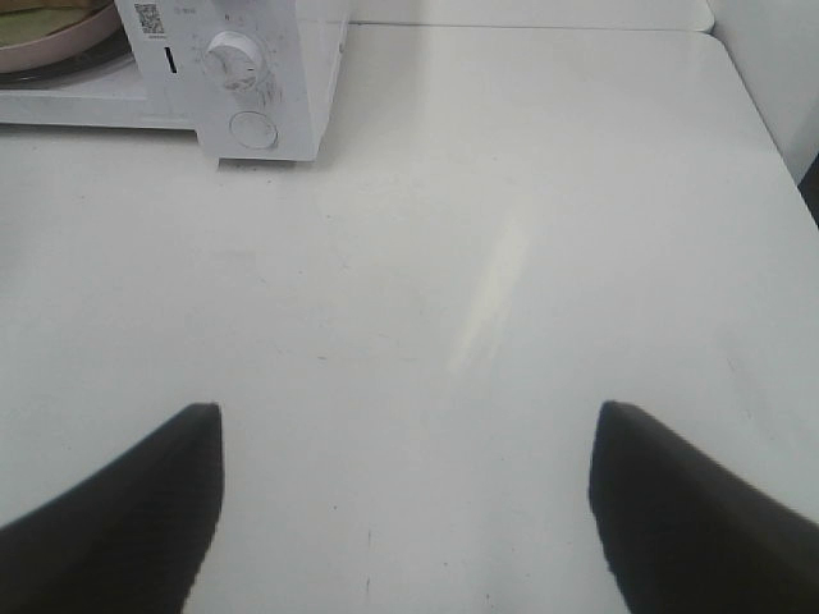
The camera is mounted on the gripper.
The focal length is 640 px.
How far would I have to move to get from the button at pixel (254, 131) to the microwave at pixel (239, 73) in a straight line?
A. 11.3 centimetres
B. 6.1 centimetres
B.
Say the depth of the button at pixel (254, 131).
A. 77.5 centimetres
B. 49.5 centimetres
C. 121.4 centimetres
B.
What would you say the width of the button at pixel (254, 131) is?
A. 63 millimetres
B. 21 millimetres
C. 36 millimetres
C.
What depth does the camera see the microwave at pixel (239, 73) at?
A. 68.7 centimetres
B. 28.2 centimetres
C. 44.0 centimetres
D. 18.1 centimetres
C.
